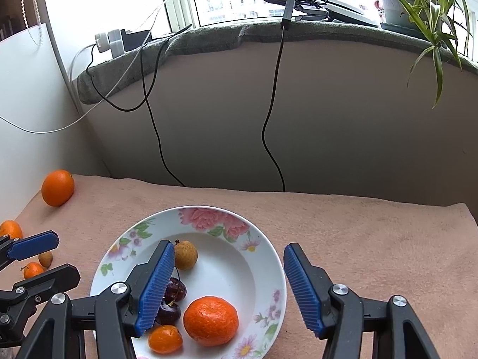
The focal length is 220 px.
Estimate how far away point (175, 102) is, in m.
0.36
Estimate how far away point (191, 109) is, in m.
0.36
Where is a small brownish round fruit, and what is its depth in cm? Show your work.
Pixel: (185, 251)
Edge pixels: (186, 240), (186, 269)
Span in the image = 269 - 240 = 29 px
Physical span ≈ 2.7 cm
Depth = focal length × physical span / span in the image = 220 × 2.7 / 29 = 20.5 cm
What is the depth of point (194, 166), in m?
0.45
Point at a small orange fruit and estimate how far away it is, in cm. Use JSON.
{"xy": [57, 188], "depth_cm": 31.0}
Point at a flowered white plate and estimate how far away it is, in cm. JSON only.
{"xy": [238, 267], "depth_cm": 18.5}
